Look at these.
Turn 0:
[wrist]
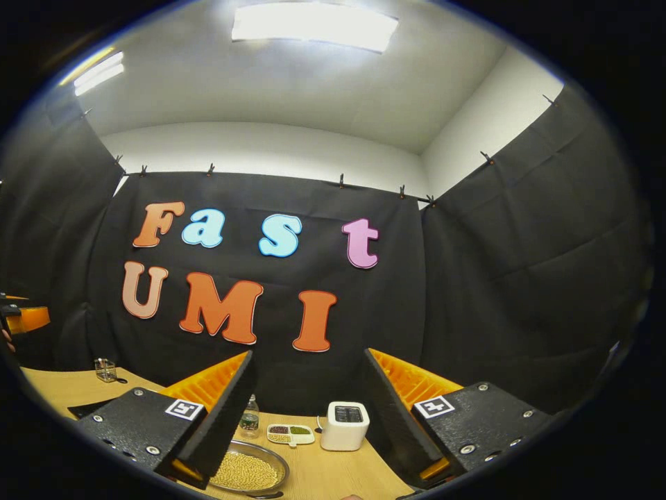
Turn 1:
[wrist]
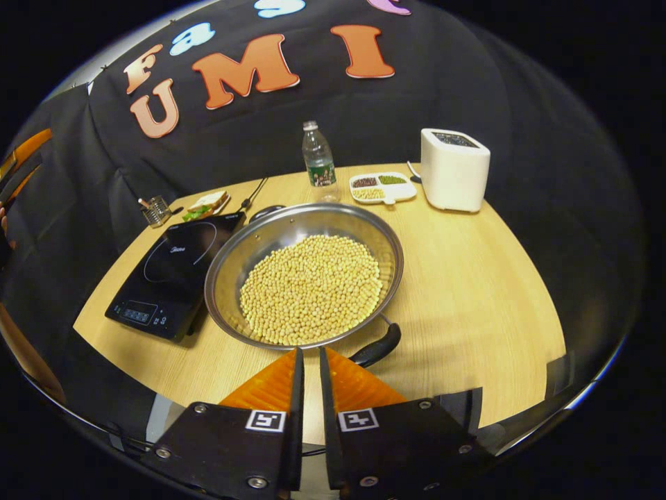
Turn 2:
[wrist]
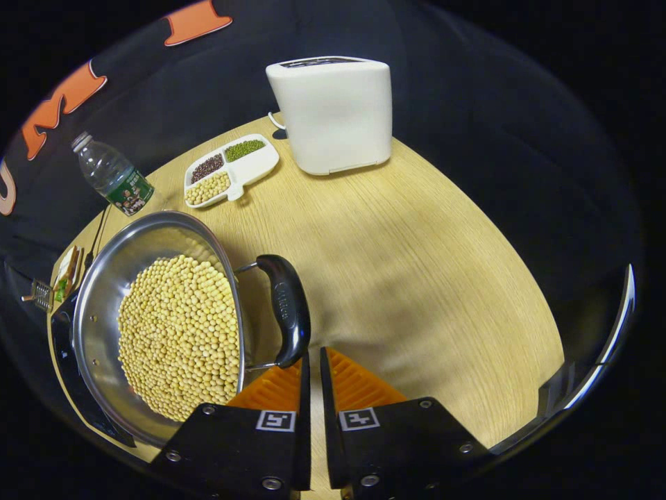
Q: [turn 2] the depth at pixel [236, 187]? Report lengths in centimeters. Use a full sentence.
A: The estimated depth of pixel [236, 187] from the camera is 21.5 cm.
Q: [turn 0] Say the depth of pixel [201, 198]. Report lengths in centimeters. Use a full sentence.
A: The depth at pixel [201, 198] is 110.0 cm.
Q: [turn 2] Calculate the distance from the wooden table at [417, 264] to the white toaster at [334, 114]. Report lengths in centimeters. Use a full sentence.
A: Taking depth into account, the wooden table at [417, 264] and the white toaster at [334, 114] are 15.3 cm apart.
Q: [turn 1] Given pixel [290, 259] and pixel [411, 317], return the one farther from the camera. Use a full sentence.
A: Looking at pixel [290, 259] and pixel [411, 317], the one further back is pixel [290, 259].
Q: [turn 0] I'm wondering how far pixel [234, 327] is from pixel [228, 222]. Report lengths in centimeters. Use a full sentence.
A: Pixel [228, 222] and pixel [234, 327] sit about 58.2 cm from each other.
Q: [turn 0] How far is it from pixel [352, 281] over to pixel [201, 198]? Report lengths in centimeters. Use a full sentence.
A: The estimated distance from pixel [201, 198] to pixel [352, 281] is 95.4 cm.
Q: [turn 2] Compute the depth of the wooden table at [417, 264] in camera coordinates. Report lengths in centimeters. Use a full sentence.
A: The wooden table at [417, 264] lies at roughly 16.8 cm from the camera.
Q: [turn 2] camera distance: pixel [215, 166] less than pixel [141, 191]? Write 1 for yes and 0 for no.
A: 0
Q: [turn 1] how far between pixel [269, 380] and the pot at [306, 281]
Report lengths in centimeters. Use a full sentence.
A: The Euclidean distance from pixel [269, 380] to the pot at [306, 281] measures 20.4 cm.
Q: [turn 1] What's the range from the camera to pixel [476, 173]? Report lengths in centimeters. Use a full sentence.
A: Looking through the camera, pixel [476, 173] is about 32.6 cm away.
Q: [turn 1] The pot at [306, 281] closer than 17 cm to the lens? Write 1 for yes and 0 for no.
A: 0
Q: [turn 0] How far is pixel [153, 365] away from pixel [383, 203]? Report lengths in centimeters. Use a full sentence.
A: The direct distance between pixel [153, 365] and pixel [383, 203] works out to 153.9 cm.
